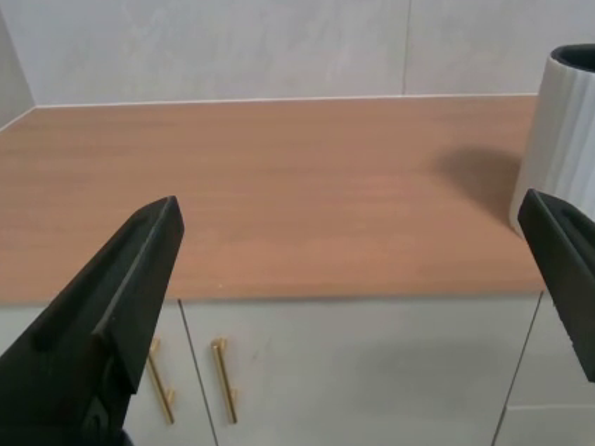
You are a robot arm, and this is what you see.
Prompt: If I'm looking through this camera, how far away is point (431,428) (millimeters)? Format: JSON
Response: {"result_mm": 613}

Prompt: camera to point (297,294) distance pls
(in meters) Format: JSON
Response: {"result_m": 0.44}

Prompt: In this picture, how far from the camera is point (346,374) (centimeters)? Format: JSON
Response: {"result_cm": 53}

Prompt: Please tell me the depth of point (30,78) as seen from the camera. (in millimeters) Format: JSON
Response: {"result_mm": 896}

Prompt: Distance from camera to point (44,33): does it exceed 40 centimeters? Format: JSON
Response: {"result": true}

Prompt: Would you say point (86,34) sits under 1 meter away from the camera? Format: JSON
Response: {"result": true}

